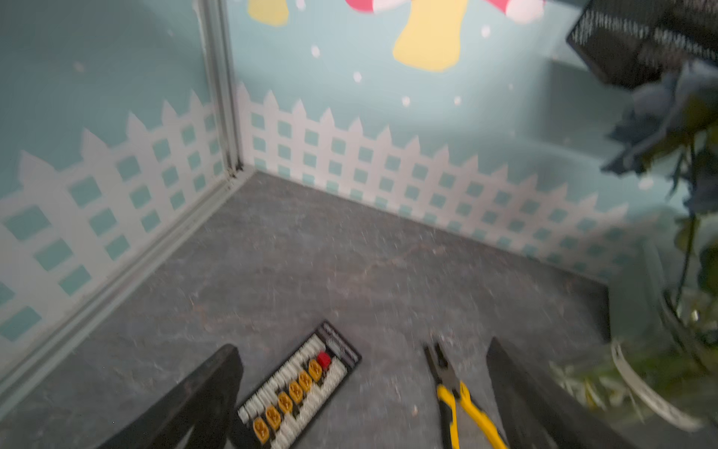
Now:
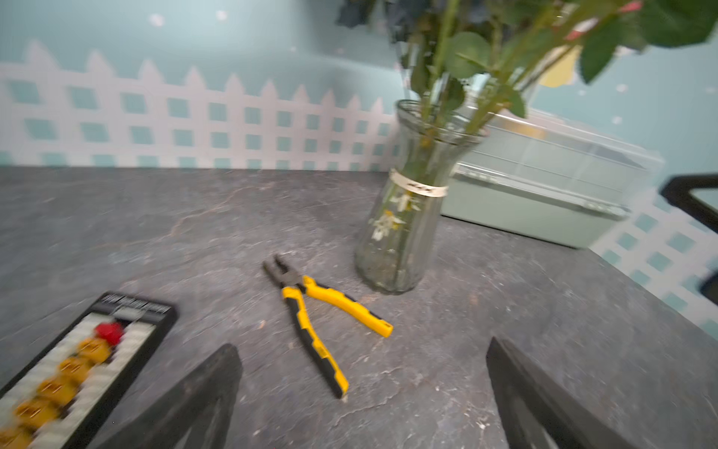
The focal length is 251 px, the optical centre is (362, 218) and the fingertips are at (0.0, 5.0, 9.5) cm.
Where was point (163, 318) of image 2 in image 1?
[353, 366]
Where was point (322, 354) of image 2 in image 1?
out of view
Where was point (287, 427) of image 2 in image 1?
out of view
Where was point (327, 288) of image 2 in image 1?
[480, 411]
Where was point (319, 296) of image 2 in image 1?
[471, 414]
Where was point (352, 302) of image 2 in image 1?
[503, 444]
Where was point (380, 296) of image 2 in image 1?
out of view
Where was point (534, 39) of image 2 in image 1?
out of view
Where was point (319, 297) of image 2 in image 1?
[471, 415]
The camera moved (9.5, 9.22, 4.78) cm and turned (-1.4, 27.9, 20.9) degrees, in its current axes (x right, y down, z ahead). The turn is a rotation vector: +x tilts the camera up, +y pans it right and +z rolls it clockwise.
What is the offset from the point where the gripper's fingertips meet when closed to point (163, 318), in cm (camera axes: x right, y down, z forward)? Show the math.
Match in image 1: (353, 366)
Lens distortion: small
Without the rotation = (353, 366) rotated by (1.4, -27.9, -20.9) degrees = (283, 387)
Disparity in x = 283 - 163 = 120 px
Pixels from centre = 283 - 362 = -79 px
Depth = (focal length · move right - pixels from centre · move ahead) / disparity = (251 · 9.5 - (-79) · 4.78) / 120 = (2384.5 - (-377.62)) / 120 = 2762.12 / 120 = 23.0 cm
Right of the camera ≈ -18.3 cm
Down from the camera ≈ 8.7 cm
From the fingertips = (right, down, depth) - fingertips = (-18.3, 8.7, 23.0) - (0.0, 5.0, 9.5) = (-18.3, 3.7, 13.5) cm
Between the fingers? no
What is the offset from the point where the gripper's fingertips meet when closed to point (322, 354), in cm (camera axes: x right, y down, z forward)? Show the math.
Match in image 1: out of view, so can't triangulate
Estimated depth ≈ 24.5 cm
Right of the camera ≈ -3.9 cm
Down from the camera ≈ 12.5 cm
From the fingertips = (right, down, depth) - fingertips = (-3.9, 12.5, 24.5) - (0.0, 5.0, 9.5) = (-3.9, 7.5, 15.0) cm
Between the fingers? no
